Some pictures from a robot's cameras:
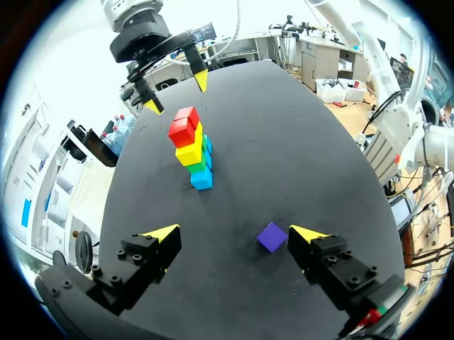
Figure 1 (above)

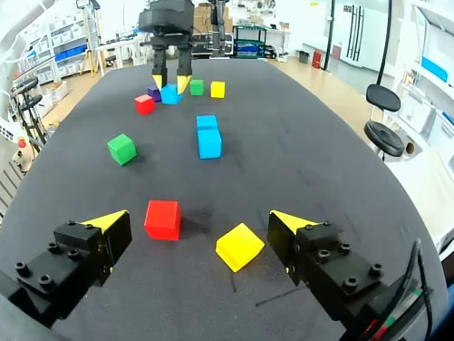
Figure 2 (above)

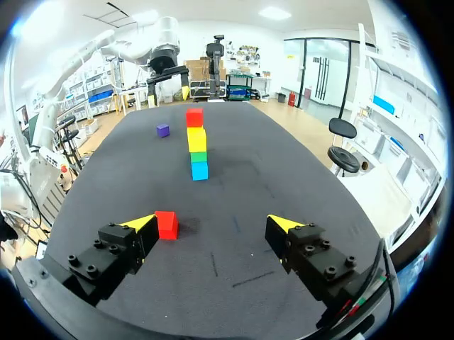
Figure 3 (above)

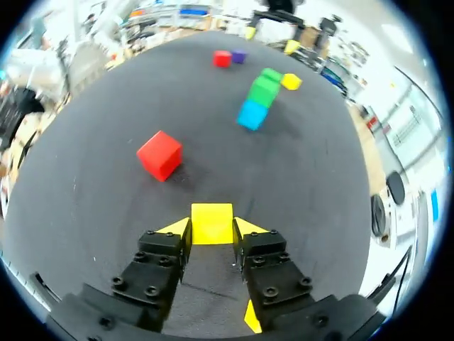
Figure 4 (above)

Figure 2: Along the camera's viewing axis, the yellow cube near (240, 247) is 6 in out.
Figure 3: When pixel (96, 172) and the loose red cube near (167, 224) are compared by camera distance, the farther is pixel (96, 172).
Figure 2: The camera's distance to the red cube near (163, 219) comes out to 7 in.
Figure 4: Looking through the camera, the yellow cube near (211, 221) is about 4 in away.
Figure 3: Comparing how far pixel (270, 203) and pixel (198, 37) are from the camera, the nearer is pixel (270, 203).
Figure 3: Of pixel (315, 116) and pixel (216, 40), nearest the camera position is pixel (216, 40).
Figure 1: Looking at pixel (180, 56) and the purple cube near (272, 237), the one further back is pixel (180, 56).
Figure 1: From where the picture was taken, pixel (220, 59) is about 81 in away.
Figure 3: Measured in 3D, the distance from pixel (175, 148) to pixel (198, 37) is 174 in.
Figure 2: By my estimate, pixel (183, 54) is 11 in from the camera.
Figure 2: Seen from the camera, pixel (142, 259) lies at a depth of 6 in.
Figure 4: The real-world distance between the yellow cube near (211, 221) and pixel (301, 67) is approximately 25 in.
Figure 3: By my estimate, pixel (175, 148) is 15 in from the camera.
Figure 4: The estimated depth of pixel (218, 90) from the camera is 9 in.
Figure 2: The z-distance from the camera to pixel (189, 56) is 11 in.
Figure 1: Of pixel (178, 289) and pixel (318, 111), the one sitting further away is pixel (318, 111).
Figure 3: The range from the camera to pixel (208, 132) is 18 in.
